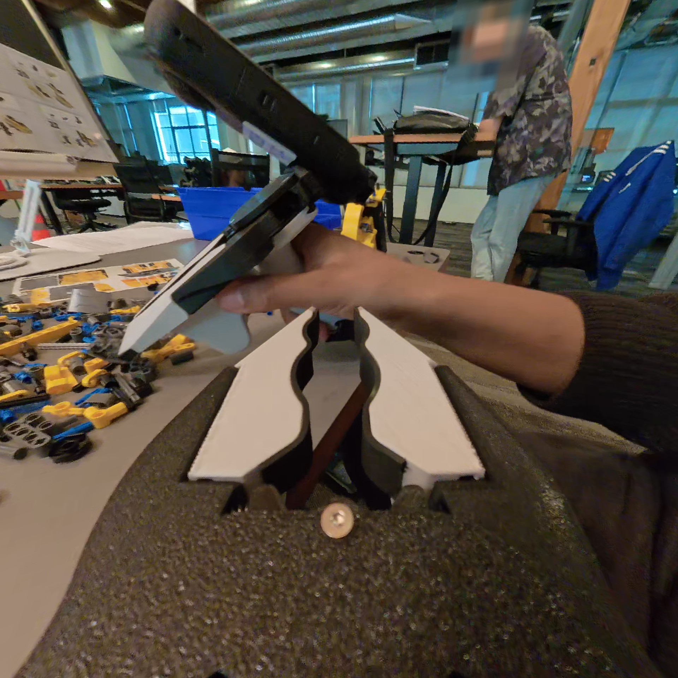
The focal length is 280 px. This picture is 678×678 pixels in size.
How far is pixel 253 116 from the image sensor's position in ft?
0.468

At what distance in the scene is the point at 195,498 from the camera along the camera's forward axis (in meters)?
0.059

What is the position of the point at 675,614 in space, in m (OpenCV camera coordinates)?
(0.176, 0.145, 0.149)

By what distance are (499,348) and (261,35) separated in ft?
22.814

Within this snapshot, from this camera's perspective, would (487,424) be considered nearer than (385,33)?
Yes

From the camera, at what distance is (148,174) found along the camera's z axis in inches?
129.95

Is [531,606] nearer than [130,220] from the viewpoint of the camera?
Yes

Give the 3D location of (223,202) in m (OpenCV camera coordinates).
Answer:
(-0.229, -0.271, 0.563)

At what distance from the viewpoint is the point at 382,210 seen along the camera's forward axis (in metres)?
0.445

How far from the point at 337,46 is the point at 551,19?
314.7cm

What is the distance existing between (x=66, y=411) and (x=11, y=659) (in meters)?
0.113

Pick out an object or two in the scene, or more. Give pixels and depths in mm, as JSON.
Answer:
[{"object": "booklet", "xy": [43, 103], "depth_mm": 389}, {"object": "person", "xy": [524, 147], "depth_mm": 1489}]

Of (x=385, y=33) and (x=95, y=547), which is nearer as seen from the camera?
(x=95, y=547)

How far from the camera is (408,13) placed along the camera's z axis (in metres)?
3.921

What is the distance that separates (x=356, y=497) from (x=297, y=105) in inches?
35.21

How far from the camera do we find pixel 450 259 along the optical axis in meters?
3.708

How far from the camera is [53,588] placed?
0.099 meters

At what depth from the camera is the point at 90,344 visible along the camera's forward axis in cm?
23.0
